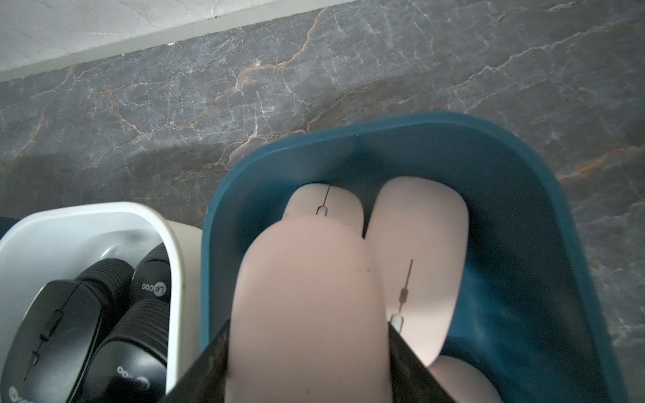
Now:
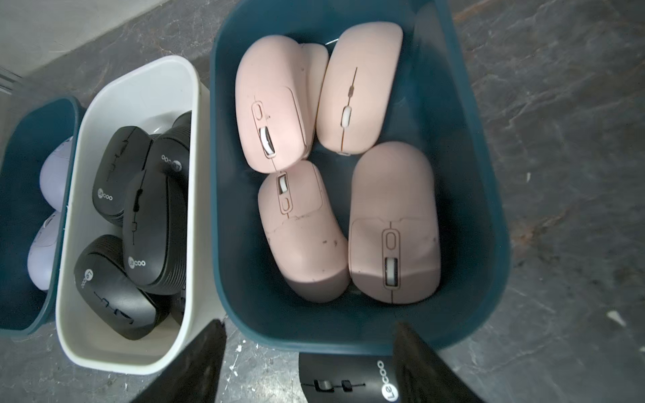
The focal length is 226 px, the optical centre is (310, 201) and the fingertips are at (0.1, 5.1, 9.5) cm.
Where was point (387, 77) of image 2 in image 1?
[454, 283]
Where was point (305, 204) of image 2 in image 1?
out of view
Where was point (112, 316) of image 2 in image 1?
out of view
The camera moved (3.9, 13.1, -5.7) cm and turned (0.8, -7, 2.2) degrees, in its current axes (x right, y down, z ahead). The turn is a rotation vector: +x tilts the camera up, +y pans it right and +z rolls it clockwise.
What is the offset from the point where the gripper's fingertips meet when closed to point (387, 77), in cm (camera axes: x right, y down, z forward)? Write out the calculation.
Same point in image 1: (454, 283)
Lens distortion: small
With the camera's turn undone = (454, 283) rotated by (-0.8, 7, -2.2) degrees = (501, 288)
Parallax in y = 288 − 77 = 211 px
Pixels from centre = 288 − 201 = 87 px
Depth = (focal length × move down − pixels from centre × move ahead) ÷ parallax = (226 × 13.1 − 87 × (-5.7)) ÷ 211 = (2960.6 − (-495.9)) ÷ 211 = 3456.5 ÷ 211 = 16.4 cm
Right of the camera ≈ 5.6 cm
Down from the camera ≈ -8.5 cm
Offset = (right, down, depth) − fingertips = (5.6, -8.5, 16.4) − (0.1, 5.1, 9.5) = (5.5, -13.6, 6.9) cm
Between the fingers? no
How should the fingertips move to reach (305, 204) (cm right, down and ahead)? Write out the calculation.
Same point in image 1: out of view, so can't triangulate
Depth ≈ 17.0 cm
Right of the camera = (x − centre x) × depth ÷ focal length = (305 − 310) × 17.0 ÷ 226 = -0.4 cm
Down from the camera = (y − centre y) × depth ÷ focal length = (204 − 201) × 17.0 ÷ 226 = 0.2 cm
Offset = (right, down, depth) − fingertips = (-0.4, 0.2, 17.0) − (0.1, 5.1, 9.5) = (-0.5, -4.9, 7.5) cm
Between the fingers? no
